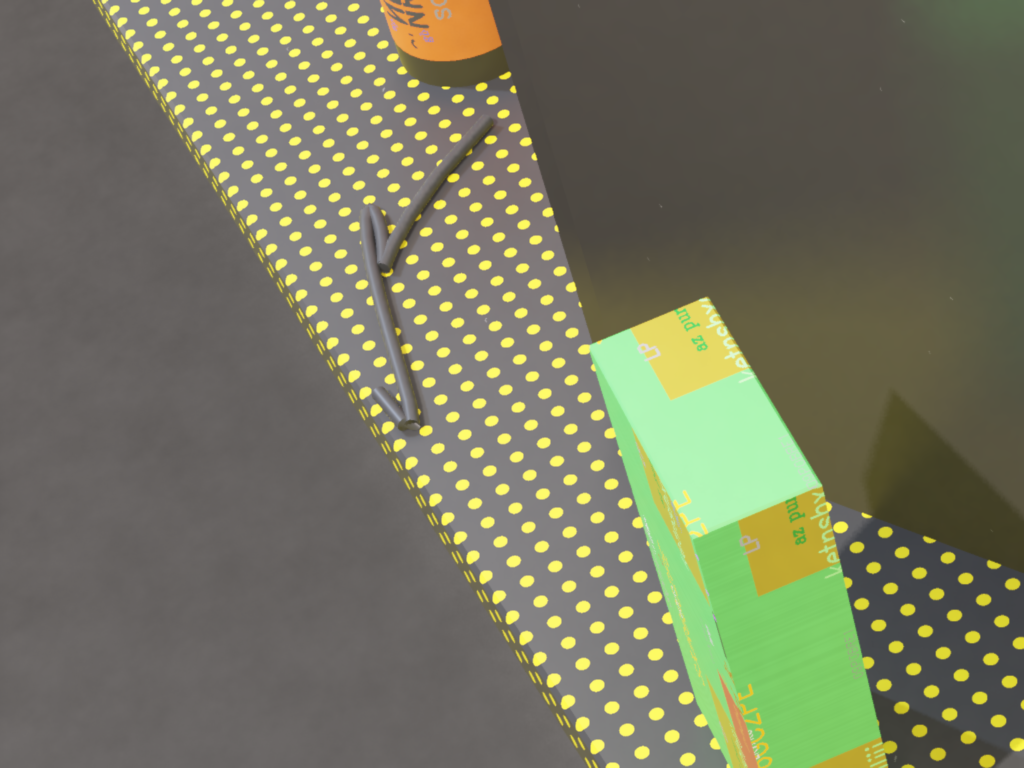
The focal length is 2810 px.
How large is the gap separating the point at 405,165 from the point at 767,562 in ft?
1.455

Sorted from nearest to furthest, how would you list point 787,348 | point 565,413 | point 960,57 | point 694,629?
point 960,57
point 694,629
point 787,348
point 565,413

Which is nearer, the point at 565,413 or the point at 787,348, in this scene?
the point at 787,348

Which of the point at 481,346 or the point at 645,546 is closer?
the point at 645,546

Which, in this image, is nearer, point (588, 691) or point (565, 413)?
point (588, 691)

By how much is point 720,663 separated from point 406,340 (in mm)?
319

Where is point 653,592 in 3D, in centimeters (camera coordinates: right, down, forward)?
(5.0, 7.4, 99.3)

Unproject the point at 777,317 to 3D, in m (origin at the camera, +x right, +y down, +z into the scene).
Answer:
(0.089, -0.022, 0.943)

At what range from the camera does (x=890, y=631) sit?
957 mm

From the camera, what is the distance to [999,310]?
866mm

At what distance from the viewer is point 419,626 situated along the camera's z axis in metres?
2.125

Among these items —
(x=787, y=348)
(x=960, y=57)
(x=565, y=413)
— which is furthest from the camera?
(x=565, y=413)

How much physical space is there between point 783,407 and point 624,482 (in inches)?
3.19

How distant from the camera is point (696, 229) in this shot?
3.069 ft

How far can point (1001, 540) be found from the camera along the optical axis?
37.59 inches

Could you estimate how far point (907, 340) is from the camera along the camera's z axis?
0.907 meters

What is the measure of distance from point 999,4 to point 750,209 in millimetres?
157

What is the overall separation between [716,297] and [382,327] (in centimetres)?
19.9

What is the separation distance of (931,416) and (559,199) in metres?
0.153

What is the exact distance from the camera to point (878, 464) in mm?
968

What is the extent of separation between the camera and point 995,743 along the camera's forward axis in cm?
91.5

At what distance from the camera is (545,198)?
1.154 m

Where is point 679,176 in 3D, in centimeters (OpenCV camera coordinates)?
(5.5, -6.8, 92.0)
